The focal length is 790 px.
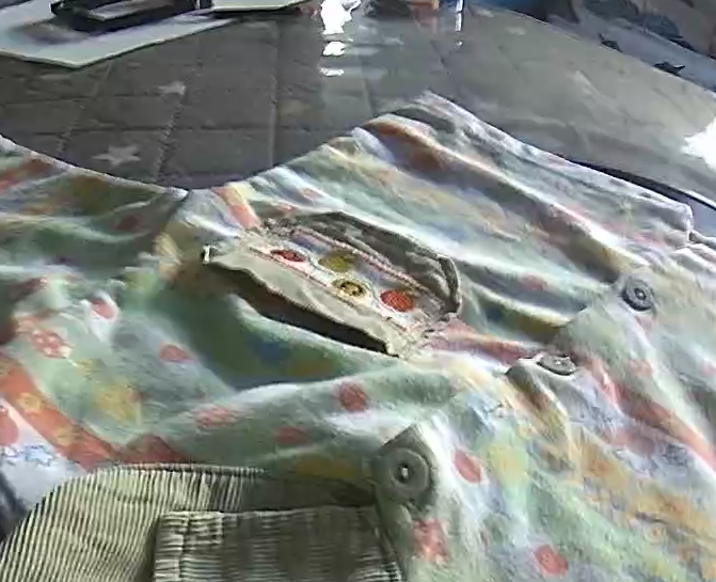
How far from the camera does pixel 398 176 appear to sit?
14.84 inches

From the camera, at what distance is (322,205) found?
1.124 ft

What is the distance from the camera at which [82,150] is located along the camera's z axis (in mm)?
383

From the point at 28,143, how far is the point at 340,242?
19.3 centimetres

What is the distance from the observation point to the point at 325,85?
47.7cm

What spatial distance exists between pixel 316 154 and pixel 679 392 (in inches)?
7.72

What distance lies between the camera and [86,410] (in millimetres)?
221

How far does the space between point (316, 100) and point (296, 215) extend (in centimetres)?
15.5

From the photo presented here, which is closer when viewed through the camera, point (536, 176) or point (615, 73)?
point (536, 176)

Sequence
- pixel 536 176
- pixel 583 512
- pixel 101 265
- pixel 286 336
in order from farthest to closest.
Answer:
pixel 536 176
pixel 101 265
pixel 286 336
pixel 583 512

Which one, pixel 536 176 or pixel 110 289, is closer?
pixel 110 289

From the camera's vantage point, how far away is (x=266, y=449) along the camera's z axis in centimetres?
20.0

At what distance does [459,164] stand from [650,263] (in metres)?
0.104

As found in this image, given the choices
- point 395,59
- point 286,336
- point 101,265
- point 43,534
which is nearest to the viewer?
point 43,534

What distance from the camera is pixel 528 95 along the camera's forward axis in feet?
1.648

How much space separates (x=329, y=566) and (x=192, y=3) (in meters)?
0.537

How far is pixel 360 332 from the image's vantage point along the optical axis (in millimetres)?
256

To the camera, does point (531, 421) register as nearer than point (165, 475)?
No

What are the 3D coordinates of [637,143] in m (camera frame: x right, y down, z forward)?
(0.172, -0.094, 0.460)

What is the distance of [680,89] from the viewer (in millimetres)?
574

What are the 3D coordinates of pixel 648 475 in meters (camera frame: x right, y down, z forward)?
(0.090, 0.051, 0.227)

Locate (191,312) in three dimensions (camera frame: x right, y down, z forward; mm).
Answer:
(-55, 7, 262)

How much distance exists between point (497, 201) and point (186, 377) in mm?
189
